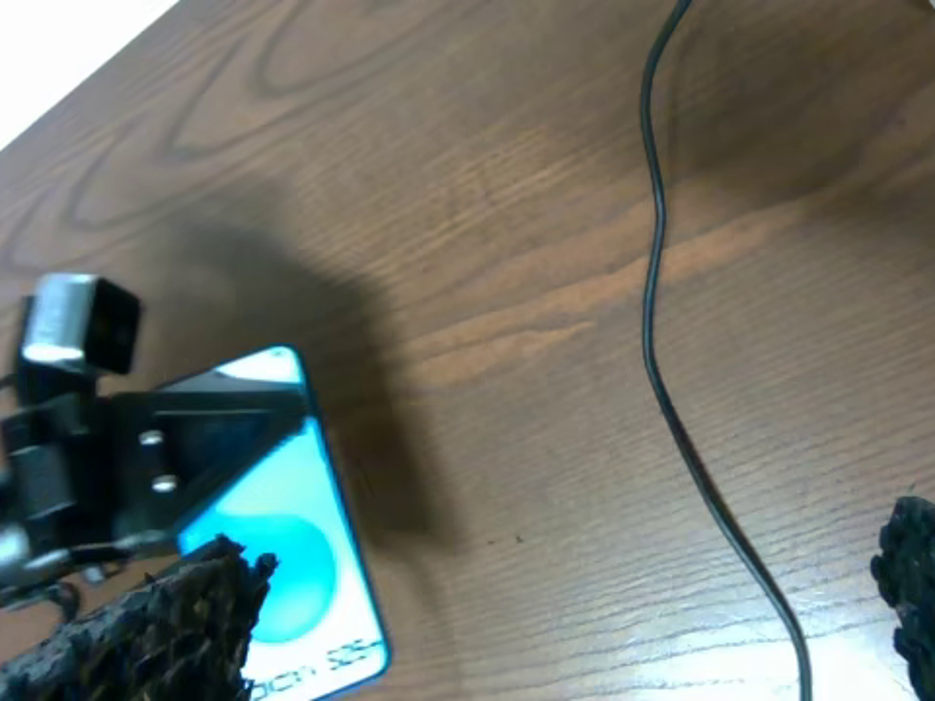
Tell me the distance between the camera and the phone seen at x=320, y=653. (Unit: mm)
Answer: 281 millimetres
For the phone seen at x=320, y=653, give the up-or-down offset from the gripper's boresight in the wrist image. (Unit: mm)
Answer: 170 millimetres down
Does the end effector have to travel left to line up with the phone seen at x=320, y=653?
Answer: yes
